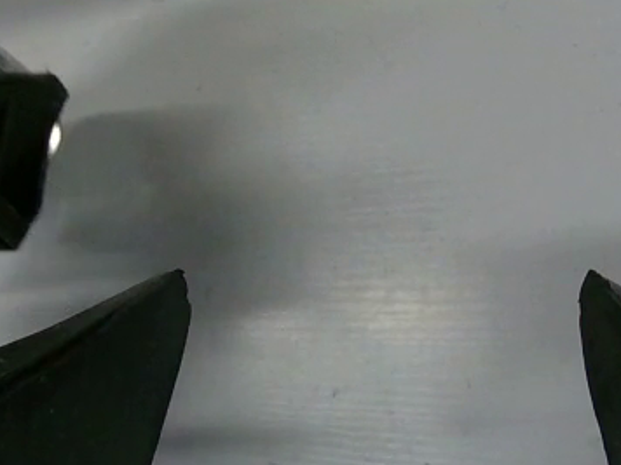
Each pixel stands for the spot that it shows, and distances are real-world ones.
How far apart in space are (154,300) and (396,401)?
0.491ft

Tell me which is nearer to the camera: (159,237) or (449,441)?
(449,441)

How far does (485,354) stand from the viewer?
0.25m

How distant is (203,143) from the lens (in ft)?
1.09

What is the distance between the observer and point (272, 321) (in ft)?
0.96

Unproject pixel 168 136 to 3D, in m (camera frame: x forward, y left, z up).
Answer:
(0.343, 0.068, 0.047)

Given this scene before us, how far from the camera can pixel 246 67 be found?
336 millimetres

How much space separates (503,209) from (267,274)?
0.341 feet

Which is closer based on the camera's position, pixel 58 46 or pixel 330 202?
pixel 330 202

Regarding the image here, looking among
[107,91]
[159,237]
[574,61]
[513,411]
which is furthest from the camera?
[107,91]

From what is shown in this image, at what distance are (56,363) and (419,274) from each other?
18.8 centimetres

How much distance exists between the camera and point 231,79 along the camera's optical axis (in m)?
0.34

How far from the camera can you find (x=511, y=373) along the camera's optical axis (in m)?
0.25

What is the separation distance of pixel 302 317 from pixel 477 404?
0.263 feet

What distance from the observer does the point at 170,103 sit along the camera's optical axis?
0.35 m

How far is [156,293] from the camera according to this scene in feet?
0.46

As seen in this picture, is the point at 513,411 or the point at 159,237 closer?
the point at 513,411

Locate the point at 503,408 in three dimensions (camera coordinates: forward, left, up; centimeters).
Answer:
(24.6, -7.1, -6.5)

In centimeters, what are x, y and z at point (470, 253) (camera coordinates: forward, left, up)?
(26.7, -6.3, -0.8)

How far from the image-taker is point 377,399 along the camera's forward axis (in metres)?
0.27

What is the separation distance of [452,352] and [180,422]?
0.392ft

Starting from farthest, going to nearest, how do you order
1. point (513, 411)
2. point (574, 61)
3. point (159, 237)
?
1. point (159, 237)
2. point (574, 61)
3. point (513, 411)

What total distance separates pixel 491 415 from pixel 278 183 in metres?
0.14
